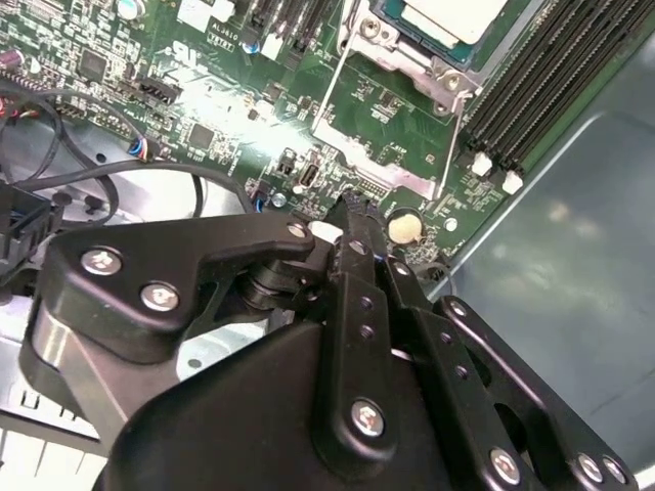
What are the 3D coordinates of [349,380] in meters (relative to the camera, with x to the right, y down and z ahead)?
(0.004, 0.023, 0.068)

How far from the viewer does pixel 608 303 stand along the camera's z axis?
5.88 inches

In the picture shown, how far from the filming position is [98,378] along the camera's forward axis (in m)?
0.06

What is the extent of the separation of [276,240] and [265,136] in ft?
0.39

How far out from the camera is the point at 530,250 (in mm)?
198

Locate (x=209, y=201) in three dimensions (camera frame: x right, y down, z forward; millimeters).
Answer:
(-71, -26, 248)

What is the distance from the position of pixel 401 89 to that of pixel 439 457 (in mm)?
171

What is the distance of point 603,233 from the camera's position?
165mm

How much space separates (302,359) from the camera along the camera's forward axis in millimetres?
76

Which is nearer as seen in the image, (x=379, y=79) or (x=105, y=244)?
(x=105, y=244)

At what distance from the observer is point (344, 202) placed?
160mm

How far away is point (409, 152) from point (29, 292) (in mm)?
200

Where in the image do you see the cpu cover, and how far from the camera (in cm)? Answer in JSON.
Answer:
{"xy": [397, 37], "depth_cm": 18.2}

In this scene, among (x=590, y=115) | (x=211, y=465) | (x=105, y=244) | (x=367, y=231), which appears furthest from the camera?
(x=590, y=115)

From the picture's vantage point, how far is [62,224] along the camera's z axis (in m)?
0.23

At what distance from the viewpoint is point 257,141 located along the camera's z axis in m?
0.21

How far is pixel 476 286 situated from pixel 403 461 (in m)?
0.17

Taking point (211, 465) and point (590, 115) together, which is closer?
point (211, 465)
